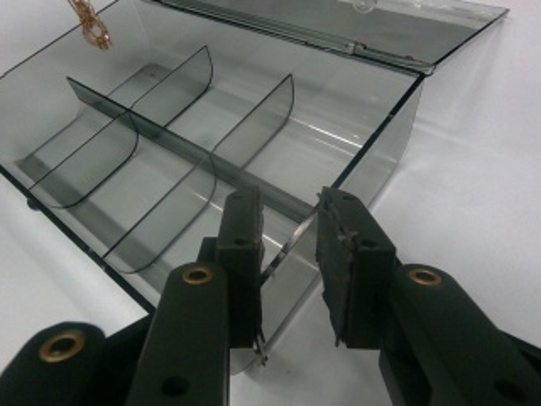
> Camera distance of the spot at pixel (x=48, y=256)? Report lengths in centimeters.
16.8
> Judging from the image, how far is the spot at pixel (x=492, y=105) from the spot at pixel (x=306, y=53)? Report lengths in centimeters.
9.7
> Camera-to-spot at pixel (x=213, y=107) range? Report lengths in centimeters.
21.0
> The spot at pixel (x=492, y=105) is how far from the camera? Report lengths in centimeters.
18.5
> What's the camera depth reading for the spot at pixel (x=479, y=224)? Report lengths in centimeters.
15.0
